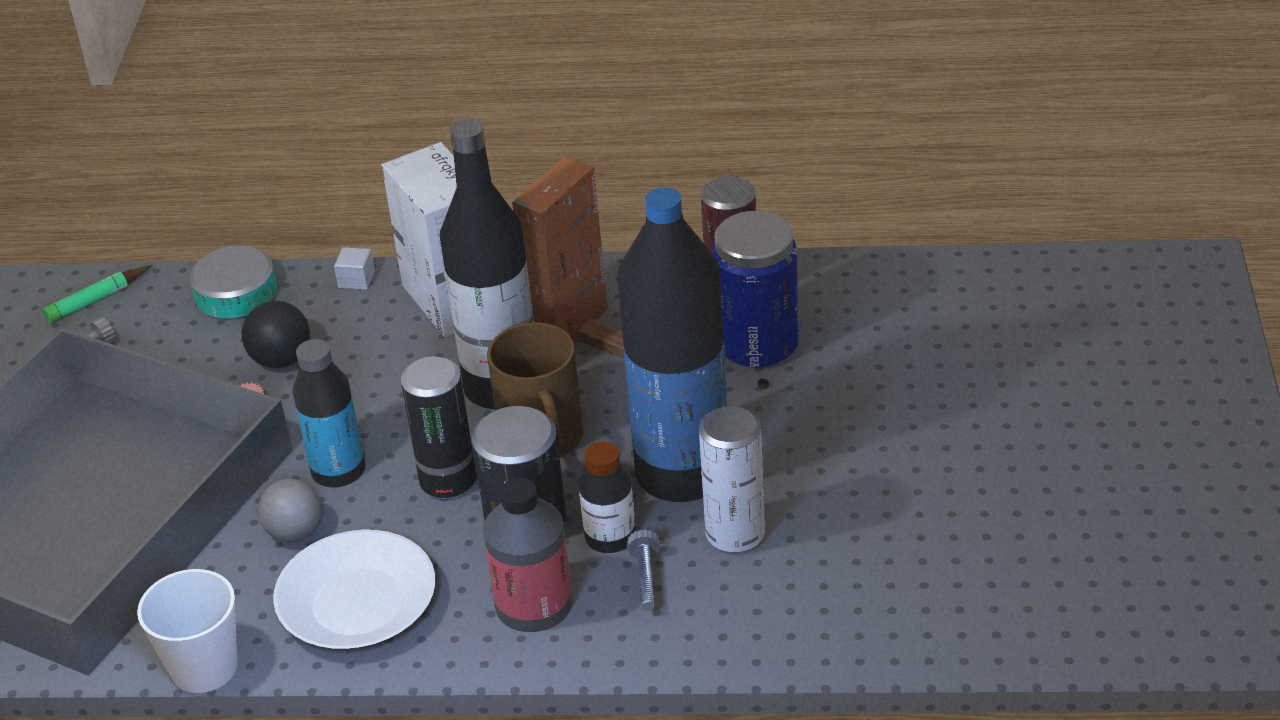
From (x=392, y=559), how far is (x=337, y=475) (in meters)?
0.123

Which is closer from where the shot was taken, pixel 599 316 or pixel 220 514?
pixel 220 514

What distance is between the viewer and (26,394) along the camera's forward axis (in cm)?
211.8

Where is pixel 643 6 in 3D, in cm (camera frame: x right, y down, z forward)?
(0.6, -63.1, 393.1)

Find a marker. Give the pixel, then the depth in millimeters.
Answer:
(91,294), 2264 millimeters

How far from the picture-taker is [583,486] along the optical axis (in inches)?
75.50

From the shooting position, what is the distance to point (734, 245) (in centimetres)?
205.6

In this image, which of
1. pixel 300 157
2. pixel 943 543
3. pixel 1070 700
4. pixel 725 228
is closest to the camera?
pixel 1070 700

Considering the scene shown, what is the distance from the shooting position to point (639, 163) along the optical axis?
3.570 metres

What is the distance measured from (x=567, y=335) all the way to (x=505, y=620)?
0.933ft

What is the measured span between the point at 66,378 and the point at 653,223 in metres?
0.679

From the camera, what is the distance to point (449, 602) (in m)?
1.923

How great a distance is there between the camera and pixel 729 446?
185.9 centimetres

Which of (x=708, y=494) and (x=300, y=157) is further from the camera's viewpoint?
(x=300, y=157)

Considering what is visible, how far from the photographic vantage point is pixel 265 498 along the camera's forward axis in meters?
1.965

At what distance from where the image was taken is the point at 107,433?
83.30 inches

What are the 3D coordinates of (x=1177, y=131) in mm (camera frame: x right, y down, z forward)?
(865, -368, 3541)

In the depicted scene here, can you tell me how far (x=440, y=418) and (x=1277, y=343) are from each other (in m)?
1.610
